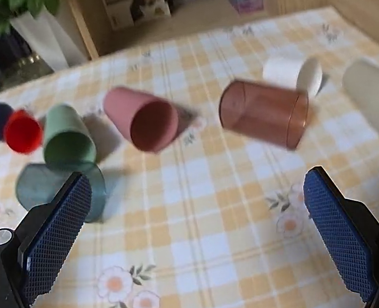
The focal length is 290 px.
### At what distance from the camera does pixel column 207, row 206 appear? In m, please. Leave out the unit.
0.315

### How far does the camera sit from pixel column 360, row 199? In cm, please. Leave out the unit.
27.0

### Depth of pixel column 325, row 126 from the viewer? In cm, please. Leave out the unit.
34.7

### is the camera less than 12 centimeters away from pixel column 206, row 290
Nope.

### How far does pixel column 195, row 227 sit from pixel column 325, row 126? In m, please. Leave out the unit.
0.203

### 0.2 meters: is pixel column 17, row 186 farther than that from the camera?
Yep.

